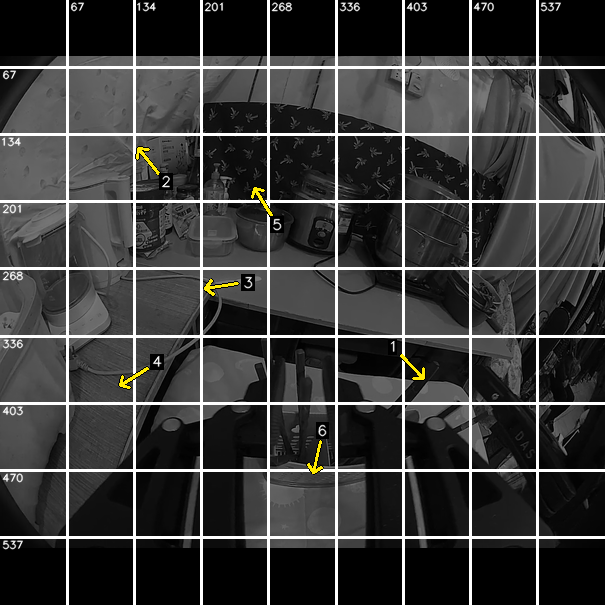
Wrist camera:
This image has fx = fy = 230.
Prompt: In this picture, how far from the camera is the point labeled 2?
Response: Around 0.506 m.

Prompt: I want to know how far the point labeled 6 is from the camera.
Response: Around 0.205 m.

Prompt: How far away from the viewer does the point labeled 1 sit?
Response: Around 0.213 m.

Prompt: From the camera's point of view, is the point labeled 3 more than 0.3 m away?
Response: Yes.

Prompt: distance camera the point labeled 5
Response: Around 0.945 m.

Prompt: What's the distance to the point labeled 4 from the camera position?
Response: Around 0.253 m.

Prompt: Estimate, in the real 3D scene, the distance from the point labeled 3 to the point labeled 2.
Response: Around 0.598 m.

